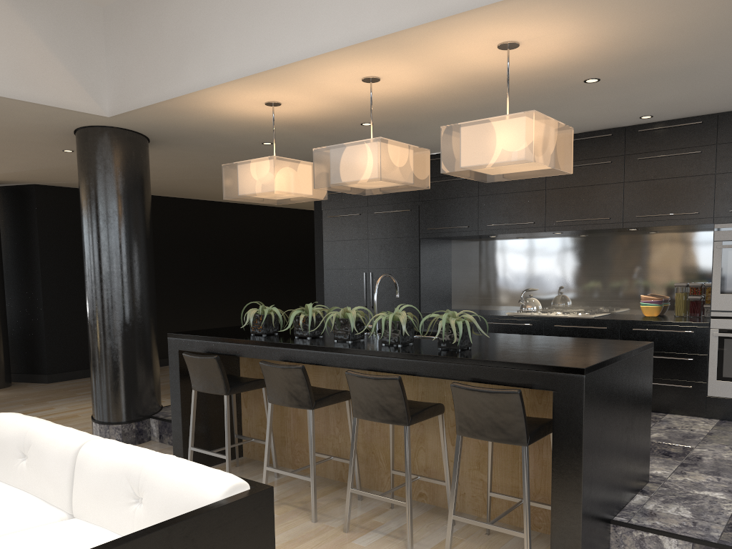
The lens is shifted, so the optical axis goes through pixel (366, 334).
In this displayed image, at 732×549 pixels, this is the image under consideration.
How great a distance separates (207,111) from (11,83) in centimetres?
133

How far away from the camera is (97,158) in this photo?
5263 mm

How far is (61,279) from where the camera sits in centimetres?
888

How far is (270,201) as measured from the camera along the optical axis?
500 cm

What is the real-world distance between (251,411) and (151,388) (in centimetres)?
124

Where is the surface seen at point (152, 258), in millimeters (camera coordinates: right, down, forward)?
(-1967, -706, 5816)

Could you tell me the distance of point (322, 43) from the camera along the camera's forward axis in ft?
11.7

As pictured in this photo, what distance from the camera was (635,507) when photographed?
11.1 feet

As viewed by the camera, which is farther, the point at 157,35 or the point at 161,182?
the point at 161,182

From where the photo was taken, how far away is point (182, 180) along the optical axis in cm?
843

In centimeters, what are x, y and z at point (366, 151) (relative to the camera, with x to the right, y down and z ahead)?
(0, -110, 380)

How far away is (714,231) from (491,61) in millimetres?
2655

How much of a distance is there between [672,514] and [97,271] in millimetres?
4645

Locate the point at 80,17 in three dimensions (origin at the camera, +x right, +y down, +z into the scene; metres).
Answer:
(-2.14, -2.38, 4.73)

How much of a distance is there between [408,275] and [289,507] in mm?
3616

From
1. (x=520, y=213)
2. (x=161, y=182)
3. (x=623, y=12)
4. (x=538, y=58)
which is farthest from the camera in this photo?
(x=161, y=182)

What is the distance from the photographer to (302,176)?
451 centimetres

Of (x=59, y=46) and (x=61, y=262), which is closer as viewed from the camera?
(x=59, y=46)

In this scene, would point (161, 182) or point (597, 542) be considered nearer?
point (597, 542)

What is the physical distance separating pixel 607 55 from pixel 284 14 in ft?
6.24

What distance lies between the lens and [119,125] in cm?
523

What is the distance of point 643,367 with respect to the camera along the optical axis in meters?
3.57

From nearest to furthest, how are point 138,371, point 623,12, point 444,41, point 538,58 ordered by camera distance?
point 623,12 → point 444,41 → point 538,58 → point 138,371
